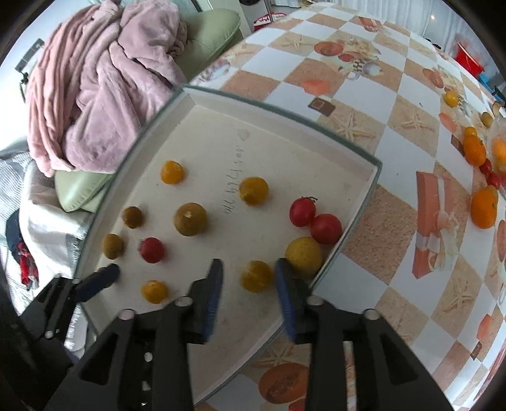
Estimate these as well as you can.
<question>If the image were mirrored left-to-right, which side would the small red fruit at x=151, y=250 be on relative to the yellow fruit at x=257, y=279, right or left?</question>
<answer>right</answer>
<question>Once the image is turned upside down by a half-turn rotation, is the small red fruit at x=151, y=250 on the right or left of the yellow fruit at x=257, y=279?</question>
<answer>right</answer>
